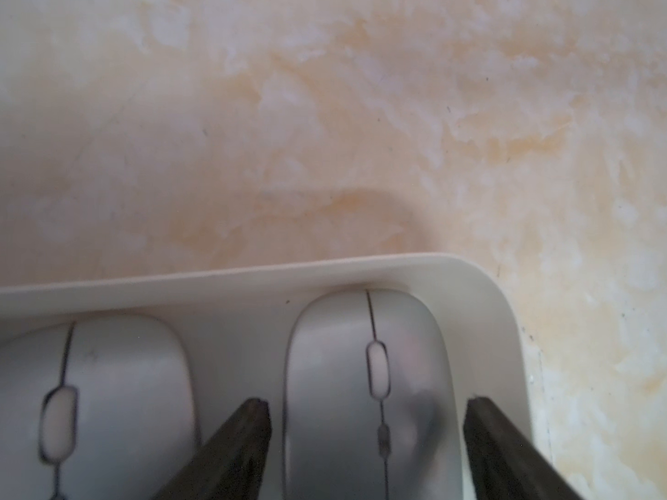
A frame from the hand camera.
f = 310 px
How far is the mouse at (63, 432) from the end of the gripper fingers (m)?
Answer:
0.076
